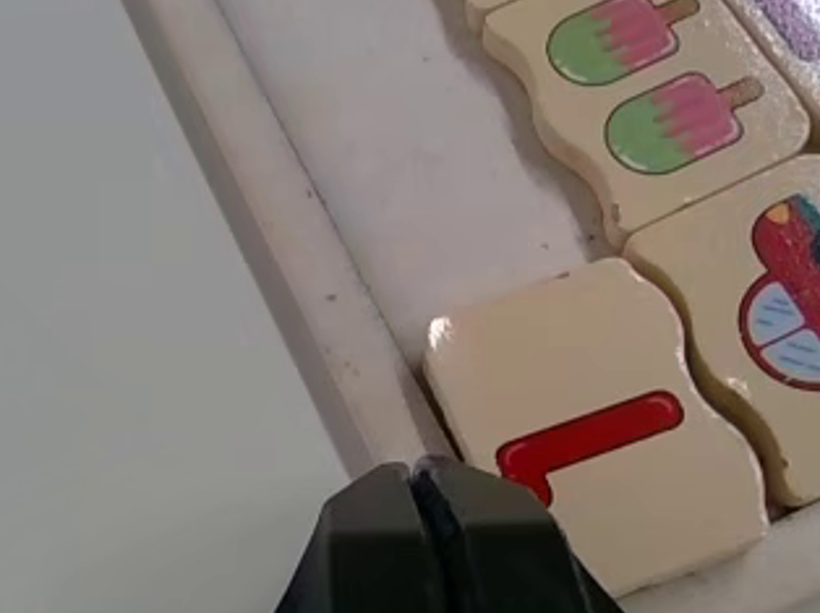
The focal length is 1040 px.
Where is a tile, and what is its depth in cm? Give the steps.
Location: (560, 382)
Endpoints: (520, 293), (674, 575)
Span in the image = sqrt((674 - 520)^2 + (575 - 293)^2) = 321 px
Actual span: about 3.6 cm
Depth = focal length * actual span / span in the image = 1040 * 3.6 / 321 = 11.7 cm
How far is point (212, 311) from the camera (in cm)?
12.7
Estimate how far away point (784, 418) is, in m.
0.112
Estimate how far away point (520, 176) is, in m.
0.127
